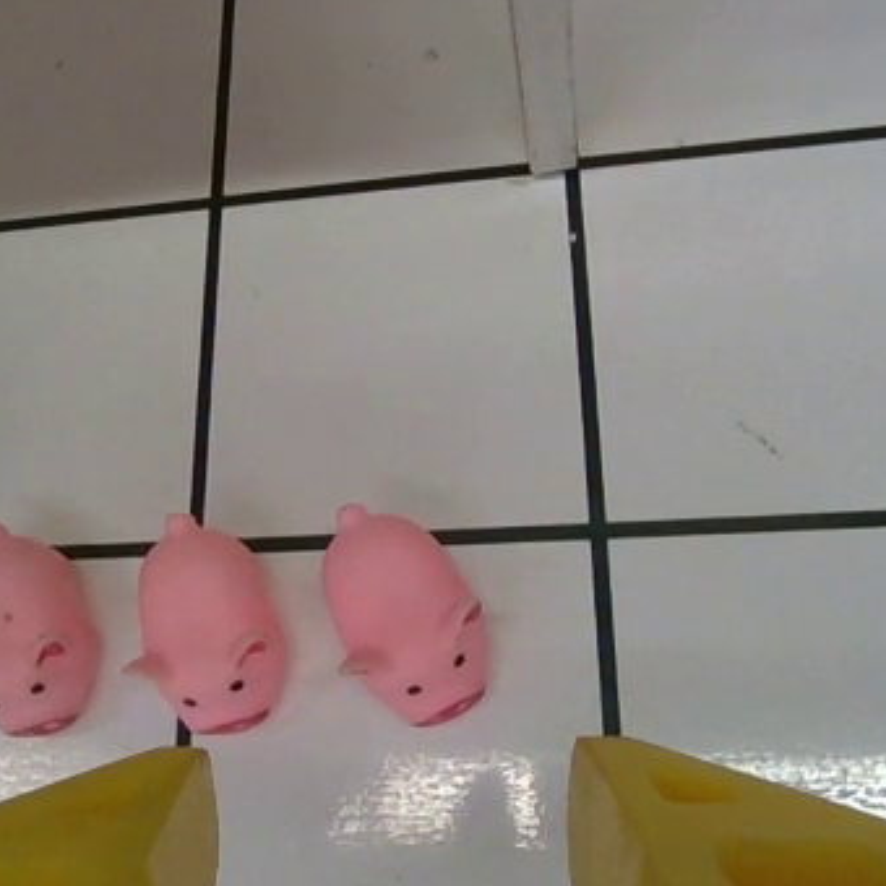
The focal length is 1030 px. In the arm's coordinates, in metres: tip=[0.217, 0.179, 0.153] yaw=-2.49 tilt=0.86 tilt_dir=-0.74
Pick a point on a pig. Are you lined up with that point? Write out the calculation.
Pig: at (214, 642)
Spot straight below the gripper: (529, 815)
Offset right in the image ≈ -0.064 m
Offset up in the image ≈ 0.037 m
Image right, in the arm's axes = (cos(yaw), sin(yaw)) = (cos(-2.49), sin(-2.49)) = (-0.795, -0.606)
Image up, in the arm's axes = (-sin(yaw), cos(yaw)) = (0.606, -0.795)
Move = offset right · image right + offset up · image up = -0.064 · (-0.795, -0.606) + 0.037 · (0.606, -0.795) = (0.073, 0.009) m
Target = tip + move = (0.217, 0.179) + (0.073, 0.009) = (0.290, 0.188) m
Distance to move = √(0.073² + 0.009²) = 0.074 m
Lined up (within 0.02 m)? 0.074 ≥ 0.02, so no
